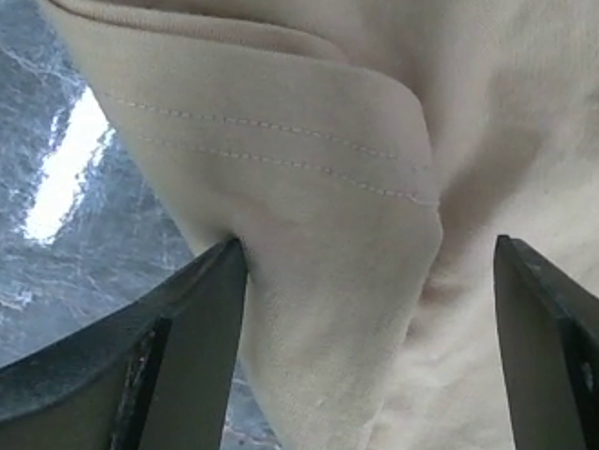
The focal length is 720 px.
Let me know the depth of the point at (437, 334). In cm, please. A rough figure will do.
roughly 18 centimeters
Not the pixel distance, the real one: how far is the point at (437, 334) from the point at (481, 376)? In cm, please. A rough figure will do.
roughly 2 centimeters
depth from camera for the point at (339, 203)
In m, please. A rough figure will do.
roughly 0.15 meters
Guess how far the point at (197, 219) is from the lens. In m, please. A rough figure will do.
roughly 0.16 meters
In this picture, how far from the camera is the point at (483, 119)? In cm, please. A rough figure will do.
roughly 16 centimeters
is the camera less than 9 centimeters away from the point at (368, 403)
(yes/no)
no
